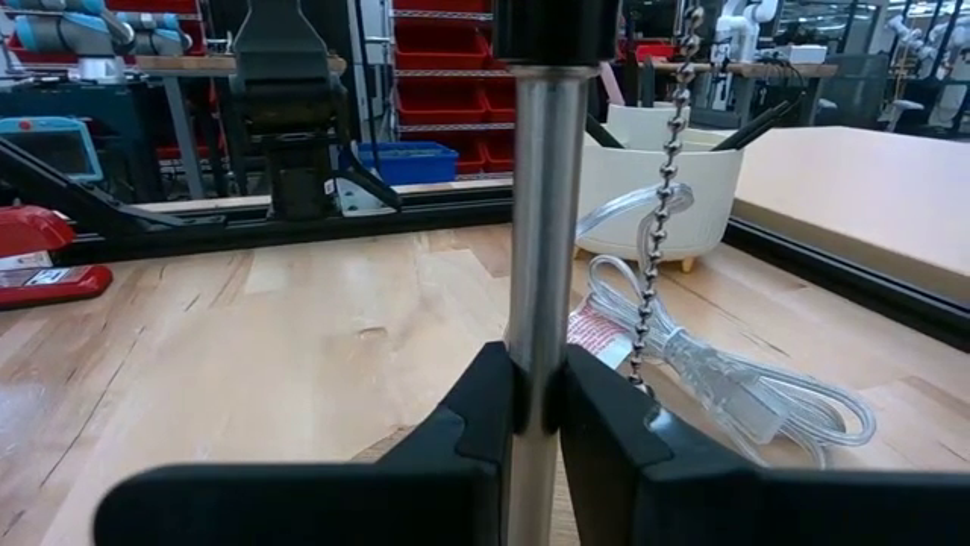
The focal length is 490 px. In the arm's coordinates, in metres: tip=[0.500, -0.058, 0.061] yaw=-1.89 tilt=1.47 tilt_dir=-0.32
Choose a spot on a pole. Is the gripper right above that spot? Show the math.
Pole: pixel (541, 228)
Spot straight below the gripper: below the picture
Offset right in the picture ~ -0.002 m
Offset up in the picture ~ -0.013 m (as if seen from straight overhead; perspective puts the point's pixel above the landing spot)
Picture right, in the arm's axes = (cos(yaw), sin(yaw)) = (cos(-1.89), sin(-1.89)) = (-0.314, -0.949)
Picture up, in the arm's axes = (-sin(yaw), cos(yaw)) = (0.949, -0.314)
Move = offset right * picture right + offset up * picture up = -0.002 * (-0.314, -0.949) + (-0.013) * (0.949, -0.314) = (-0.012, 0.006) m
New position = tip + move = (0.500, -0.058) + (-0.012, 0.006) = (0.488, -0.052) m
Distance to move = sqrt((-0.012)**2 + 0.006**2) = 0.013 m
Lined up (within 0.02 m)? 0.013 < 0.02, so yes
